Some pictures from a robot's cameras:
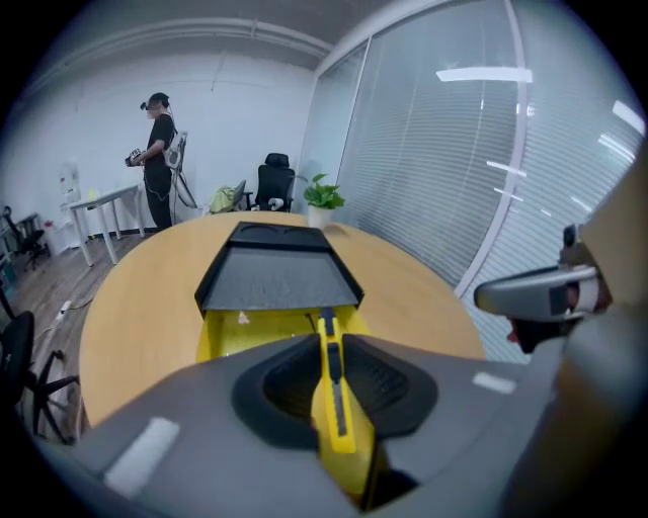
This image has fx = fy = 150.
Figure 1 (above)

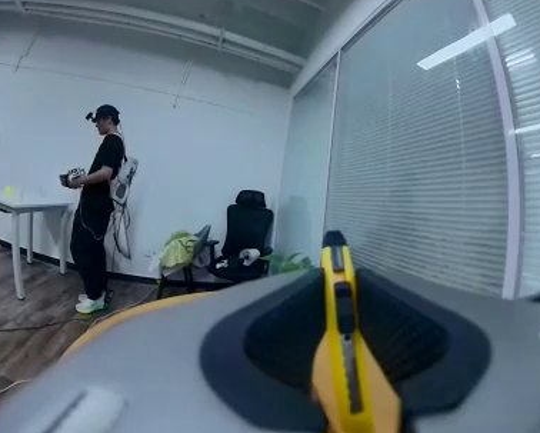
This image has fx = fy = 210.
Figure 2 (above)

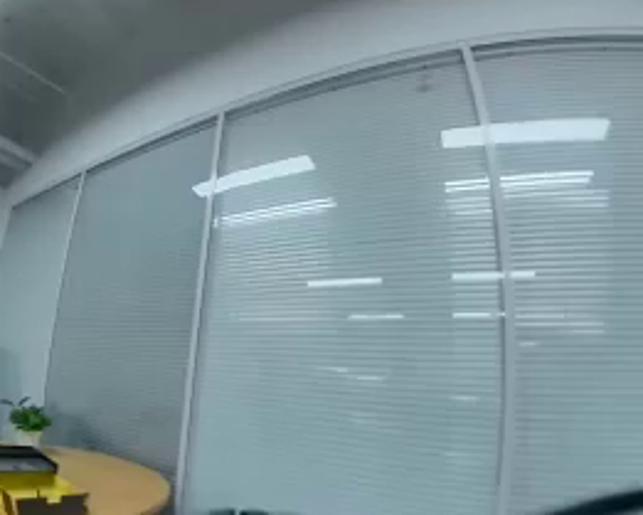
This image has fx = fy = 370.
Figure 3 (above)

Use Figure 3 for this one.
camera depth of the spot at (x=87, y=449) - 140 cm
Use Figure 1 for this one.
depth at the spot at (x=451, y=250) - 52 cm
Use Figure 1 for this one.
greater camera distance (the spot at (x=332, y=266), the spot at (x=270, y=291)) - the spot at (x=332, y=266)
